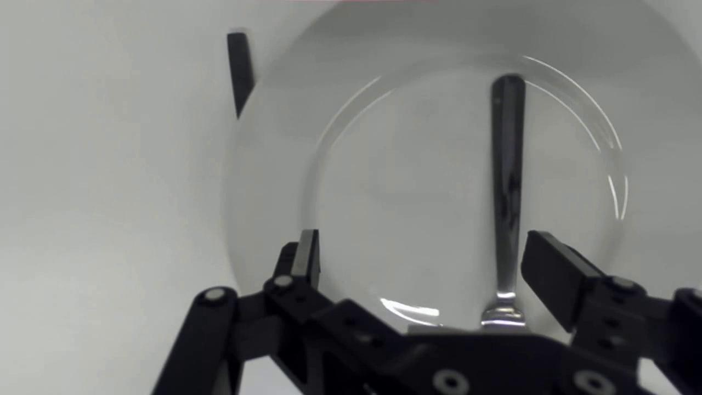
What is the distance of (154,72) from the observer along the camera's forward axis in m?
0.20

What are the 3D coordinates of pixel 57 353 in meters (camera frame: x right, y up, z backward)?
(-0.196, -0.106, -0.256)

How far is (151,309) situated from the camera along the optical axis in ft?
0.80

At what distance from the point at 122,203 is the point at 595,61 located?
273mm

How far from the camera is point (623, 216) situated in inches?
8.35

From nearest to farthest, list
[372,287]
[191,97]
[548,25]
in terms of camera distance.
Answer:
[548,25]
[191,97]
[372,287]

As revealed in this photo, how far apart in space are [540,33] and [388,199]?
114mm

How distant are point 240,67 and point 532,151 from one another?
0.16 metres

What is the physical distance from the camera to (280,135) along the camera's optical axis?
0.21 m

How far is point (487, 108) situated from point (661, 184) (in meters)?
0.11

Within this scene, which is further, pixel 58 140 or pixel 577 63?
pixel 58 140

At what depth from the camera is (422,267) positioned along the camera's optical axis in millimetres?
225

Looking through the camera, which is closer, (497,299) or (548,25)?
(548,25)

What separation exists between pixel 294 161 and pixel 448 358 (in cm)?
15.5

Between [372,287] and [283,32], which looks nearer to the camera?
[283,32]

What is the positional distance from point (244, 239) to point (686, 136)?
0.25 metres

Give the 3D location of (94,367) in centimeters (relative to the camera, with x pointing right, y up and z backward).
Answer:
(-17.3, -11.8, -25.9)

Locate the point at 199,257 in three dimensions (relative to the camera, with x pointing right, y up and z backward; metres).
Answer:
(-0.090, -0.038, -0.233)

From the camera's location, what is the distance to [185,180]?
0.22 meters

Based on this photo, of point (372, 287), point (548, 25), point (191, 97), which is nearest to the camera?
point (548, 25)

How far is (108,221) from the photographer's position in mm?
228

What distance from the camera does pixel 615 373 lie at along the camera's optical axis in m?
0.07

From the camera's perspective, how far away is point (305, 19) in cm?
19.4
